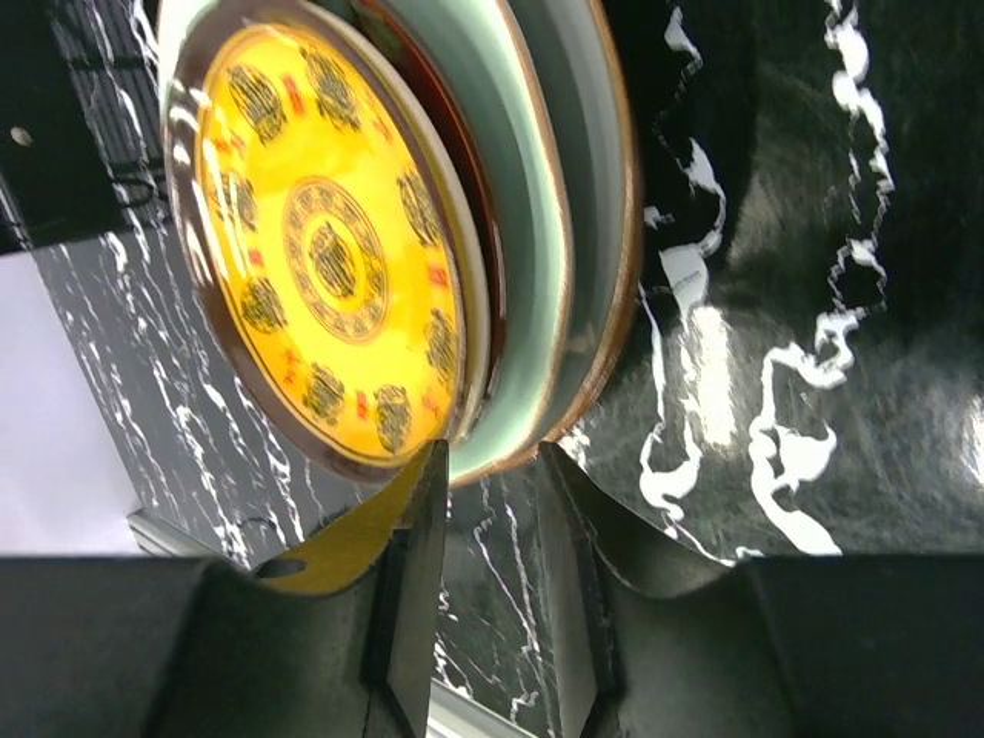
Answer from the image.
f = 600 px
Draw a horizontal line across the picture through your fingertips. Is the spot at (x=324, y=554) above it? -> Nope
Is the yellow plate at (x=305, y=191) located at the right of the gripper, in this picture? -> Nope
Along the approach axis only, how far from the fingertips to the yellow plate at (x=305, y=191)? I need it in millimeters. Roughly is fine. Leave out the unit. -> 87
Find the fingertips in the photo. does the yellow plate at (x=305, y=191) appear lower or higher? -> Higher
